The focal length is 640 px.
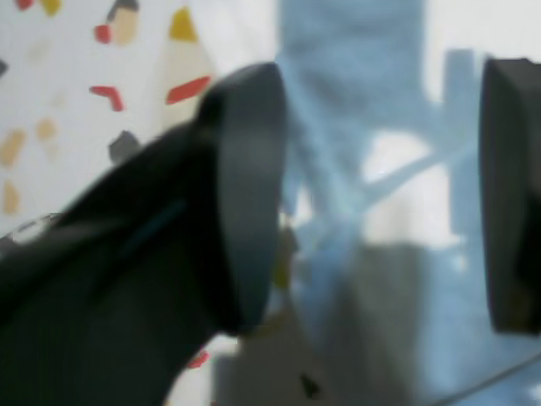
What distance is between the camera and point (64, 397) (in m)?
0.072

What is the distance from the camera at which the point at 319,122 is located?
175mm

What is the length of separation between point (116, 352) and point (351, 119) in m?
0.108

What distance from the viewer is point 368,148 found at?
172 millimetres

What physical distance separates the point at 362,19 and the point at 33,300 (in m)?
0.126

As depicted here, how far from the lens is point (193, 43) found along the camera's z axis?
0.188 metres

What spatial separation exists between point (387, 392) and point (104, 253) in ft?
0.401

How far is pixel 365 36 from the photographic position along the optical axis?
0.169m

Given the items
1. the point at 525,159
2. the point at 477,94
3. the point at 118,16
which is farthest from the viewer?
the point at 118,16

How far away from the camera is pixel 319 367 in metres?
0.186

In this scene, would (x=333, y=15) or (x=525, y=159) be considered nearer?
(x=525, y=159)

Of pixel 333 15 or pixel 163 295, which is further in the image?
pixel 333 15

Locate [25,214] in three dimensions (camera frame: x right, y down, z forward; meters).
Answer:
(-0.074, 0.003, 0.216)

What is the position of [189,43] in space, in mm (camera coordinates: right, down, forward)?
(-22, -46, 189)

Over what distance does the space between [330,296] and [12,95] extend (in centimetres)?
11.7

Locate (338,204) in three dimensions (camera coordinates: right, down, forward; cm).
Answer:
(1.9, 0.0, 17.7)

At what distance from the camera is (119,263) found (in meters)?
0.079

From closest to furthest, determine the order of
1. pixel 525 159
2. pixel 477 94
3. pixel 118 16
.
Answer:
pixel 525 159 → pixel 477 94 → pixel 118 16

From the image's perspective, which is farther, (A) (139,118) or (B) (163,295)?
(A) (139,118)

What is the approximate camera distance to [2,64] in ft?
0.700

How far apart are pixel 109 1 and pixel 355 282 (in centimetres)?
11.0

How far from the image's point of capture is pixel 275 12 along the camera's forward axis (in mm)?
178
